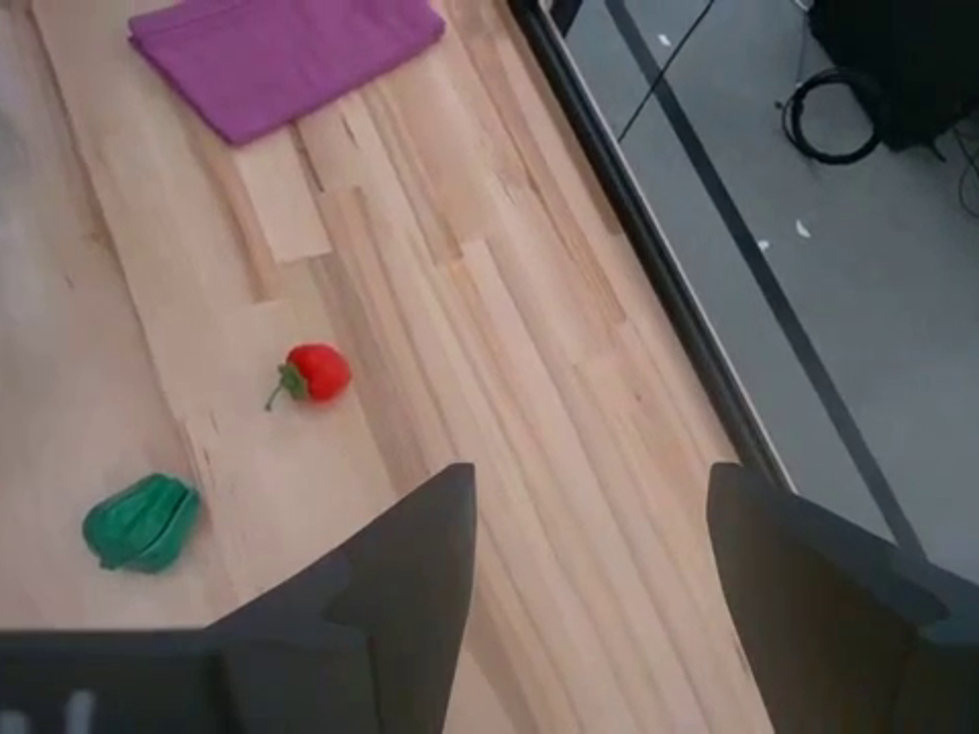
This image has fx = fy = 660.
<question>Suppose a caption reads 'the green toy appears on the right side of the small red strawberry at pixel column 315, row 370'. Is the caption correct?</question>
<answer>No</answer>
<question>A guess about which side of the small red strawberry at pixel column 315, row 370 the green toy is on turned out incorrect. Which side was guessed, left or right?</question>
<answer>Right</answer>
